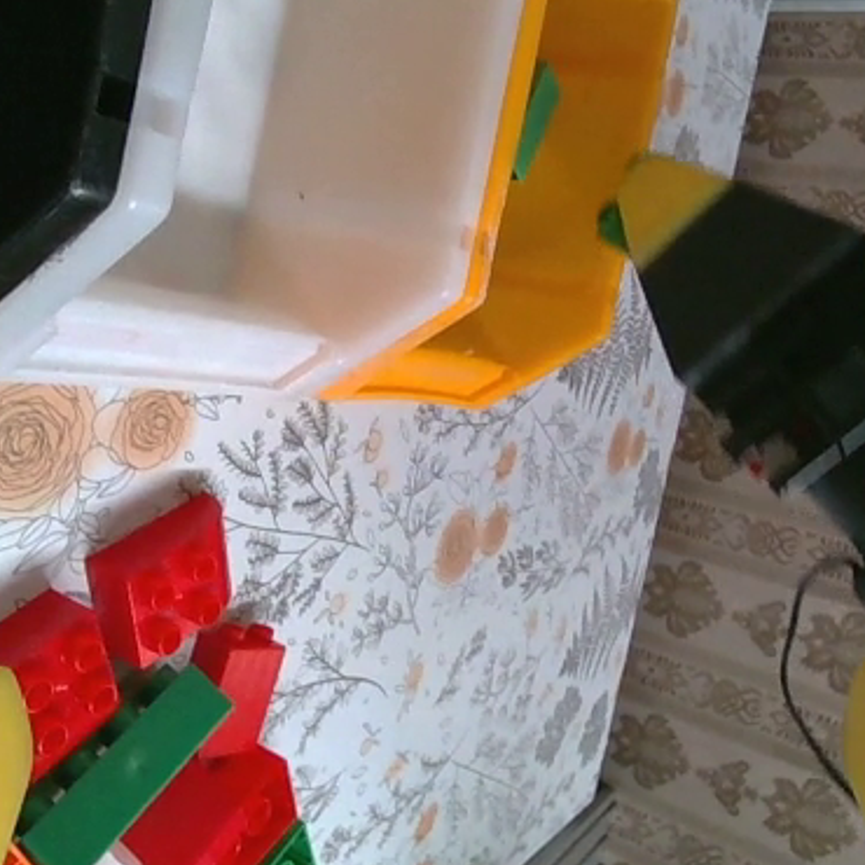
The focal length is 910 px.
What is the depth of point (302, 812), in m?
0.386
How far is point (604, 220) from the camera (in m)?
0.292
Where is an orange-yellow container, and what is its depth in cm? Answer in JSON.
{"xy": [536, 307], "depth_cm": 36.3}
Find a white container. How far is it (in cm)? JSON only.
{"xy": [286, 227], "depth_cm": 27.9}
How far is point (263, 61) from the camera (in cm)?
28.1
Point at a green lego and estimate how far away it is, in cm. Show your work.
Position in the image: (99, 789)
Edges: (89, 744), (152, 801)
Span in pixels = √((152 − 89)² + (801 − 744)²) = 85 px
True span ≈ 2.4 cm
Depth = focal length × true span / span in pixels = 910 × 2.4 / 85 = 25.7 cm
